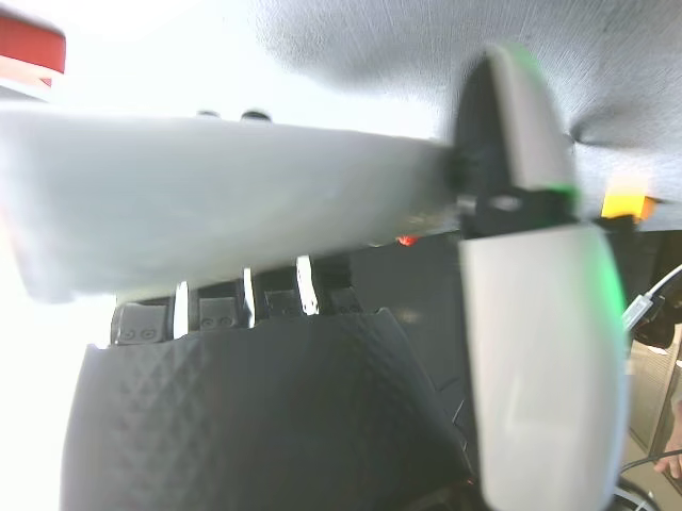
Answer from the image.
> Find the distance between the surface at <626, 100> and the camera. In metres, please. Roughly is fine.
The surface at <626, 100> sits 0.14 m from the camera.
> depth from camera for the surface at <436, 44>
In metres, please. Roughly is fine.
The camera is separated from the surface at <436, 44> by 0.13 m.
> The surface at <436, 44> and the surface at <615, 195>: distance, in metres? Roughly is fine.
The distance of the surface at <436, 44> from the surface at <615, 195> is about 0.27 m.
